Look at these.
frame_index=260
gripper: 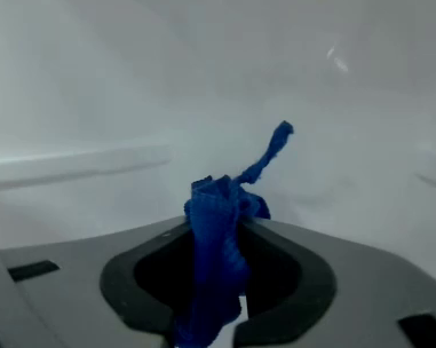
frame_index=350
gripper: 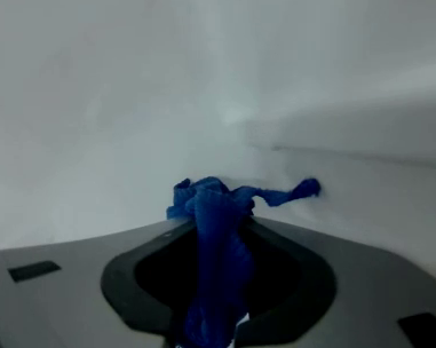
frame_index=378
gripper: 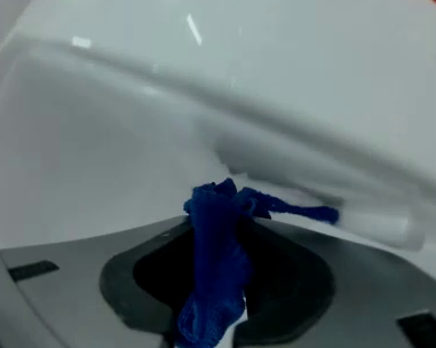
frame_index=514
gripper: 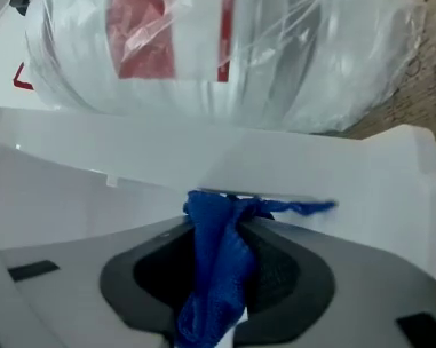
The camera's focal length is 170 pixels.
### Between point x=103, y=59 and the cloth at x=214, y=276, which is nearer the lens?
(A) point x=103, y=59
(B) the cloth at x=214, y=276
B

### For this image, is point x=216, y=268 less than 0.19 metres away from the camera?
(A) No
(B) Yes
B

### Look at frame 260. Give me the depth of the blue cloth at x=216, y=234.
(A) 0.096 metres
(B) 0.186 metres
A

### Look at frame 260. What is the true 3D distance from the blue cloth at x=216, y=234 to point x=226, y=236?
0.006 metres

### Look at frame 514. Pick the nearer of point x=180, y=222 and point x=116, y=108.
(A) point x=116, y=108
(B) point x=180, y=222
B

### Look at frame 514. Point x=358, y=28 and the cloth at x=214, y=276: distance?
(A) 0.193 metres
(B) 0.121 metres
A

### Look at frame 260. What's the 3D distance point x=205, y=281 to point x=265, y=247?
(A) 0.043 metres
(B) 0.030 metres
A

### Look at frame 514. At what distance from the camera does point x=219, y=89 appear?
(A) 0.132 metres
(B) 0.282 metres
A

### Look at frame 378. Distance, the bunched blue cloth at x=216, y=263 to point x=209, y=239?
0.015 metres

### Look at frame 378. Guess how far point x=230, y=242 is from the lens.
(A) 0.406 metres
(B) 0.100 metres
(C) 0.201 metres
B

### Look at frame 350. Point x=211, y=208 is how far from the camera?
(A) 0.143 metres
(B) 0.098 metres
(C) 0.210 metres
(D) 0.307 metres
B

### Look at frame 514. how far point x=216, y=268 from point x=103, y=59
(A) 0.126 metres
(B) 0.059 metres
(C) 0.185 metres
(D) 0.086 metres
C

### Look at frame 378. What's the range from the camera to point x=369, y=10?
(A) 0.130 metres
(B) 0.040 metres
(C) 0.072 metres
B

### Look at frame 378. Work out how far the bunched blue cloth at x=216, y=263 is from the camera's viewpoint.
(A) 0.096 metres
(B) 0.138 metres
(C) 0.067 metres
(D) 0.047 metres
A

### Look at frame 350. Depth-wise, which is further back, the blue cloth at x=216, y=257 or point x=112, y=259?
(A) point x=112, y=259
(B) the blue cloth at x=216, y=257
B

